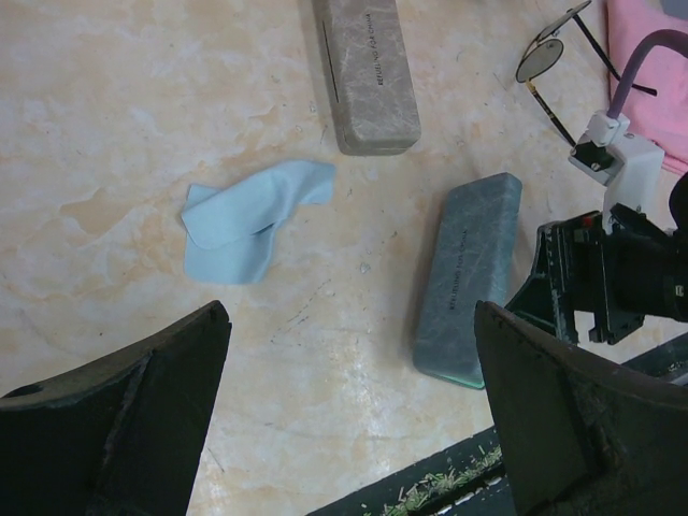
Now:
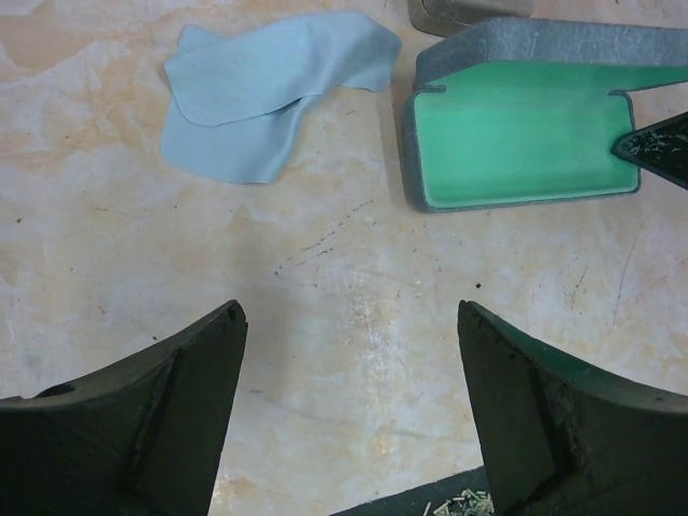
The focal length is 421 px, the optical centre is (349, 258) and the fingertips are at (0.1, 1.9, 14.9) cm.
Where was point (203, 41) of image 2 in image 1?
[203, 194]
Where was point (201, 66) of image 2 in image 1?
[205, 212]
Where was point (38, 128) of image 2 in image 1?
[105, 271]
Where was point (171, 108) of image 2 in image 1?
[188, 241]
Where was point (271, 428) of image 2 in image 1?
[282, 448]
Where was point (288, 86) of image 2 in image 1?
[263, 215]
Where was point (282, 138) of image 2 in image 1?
[264, 251]
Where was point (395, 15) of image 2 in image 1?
[328, 148]
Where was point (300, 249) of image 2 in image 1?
[286, 321]
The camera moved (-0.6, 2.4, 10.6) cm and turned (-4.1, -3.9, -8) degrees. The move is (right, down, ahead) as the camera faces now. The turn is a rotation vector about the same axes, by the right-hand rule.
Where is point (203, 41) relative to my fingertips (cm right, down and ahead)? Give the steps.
In image 1: (203, 194)
Lens distortion: small
Corrected for the turn = (203, 194) rotated by (4.1, 3.9, 8) degrees = (245, 147)
Parallax in y = 147 - 41 = 106 px
Pixels from centre = 147 - 258 = -111 px
Depth = (focal length * move down - pixels from centre * move ahead) / parallax = (421 * 2.4 - (-111) * 10.6) / 106 = (1010.4 - (-1176.6)) / 106 = 2187 / 106 = 20.6 cm
Right of the camera: about -7.3 cm
Down from the camera: about -10.7 cm
Offset = (right, down, depth) - fingertips = (-7.3, -10.7, 20.6) - (0.1, 1.9, 14.9) = (-7.4, -12.6, 5.7) cm
Between the fingers? no
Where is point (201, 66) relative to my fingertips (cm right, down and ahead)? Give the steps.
In image 1: (205, 212)
Lens distortion: small
Corrected for the turn = (205, 212) rotated by (4.1, 3.9, 8) degrees = (244, 165)
Parallax in y = 165 - 66 = 99 px
Pixels from centre = 165 - 258 = -93 px
Depth = (focal length * move down - pixels from centre * move ahead) / parallax = (421 * 2.4 - (-93) * 10.6) / 99 = (1010.4 - (-985.8)) / 99 = 1996.2 / 99 = 20.2 cm
Right of the camera = (x - centre x) * depth / focal length = (201 - 349) * 20.2 / 421 = -7.1 cm
Down from the camera = (y - centre y) * depth / focal length = (66 - 258) * 20.2 / 421 = -9.2 cm
Offset = (right, down, depth) - fingertips = (-7.1, -9.2, 20.2) - (0.1, 1.9, 14.9) = (-7.2, -11.1, 5.3) cm
Between the fingers? no
